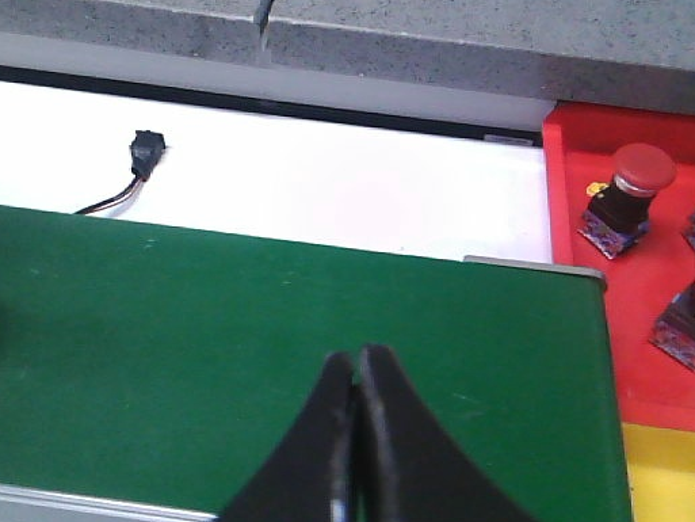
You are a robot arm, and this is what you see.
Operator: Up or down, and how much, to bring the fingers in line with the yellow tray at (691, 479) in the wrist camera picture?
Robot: Just 19 cm down.
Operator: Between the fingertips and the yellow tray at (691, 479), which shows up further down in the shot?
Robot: The yellow tray at (691, 479) is further down in the shot.
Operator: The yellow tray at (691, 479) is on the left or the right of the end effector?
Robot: Pretty sure it's right.
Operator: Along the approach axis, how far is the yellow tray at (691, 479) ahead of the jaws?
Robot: Something like 20 cm.
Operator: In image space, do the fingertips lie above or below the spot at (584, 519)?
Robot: In the photo, the fingertips are above the spot at (584, 519).
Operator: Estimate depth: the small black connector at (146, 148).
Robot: Around 49 cm.
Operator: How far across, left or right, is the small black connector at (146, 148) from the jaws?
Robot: 16 cm to the left, approximately.
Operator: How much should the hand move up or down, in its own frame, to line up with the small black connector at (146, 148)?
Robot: The gripper should go 5 cm down.
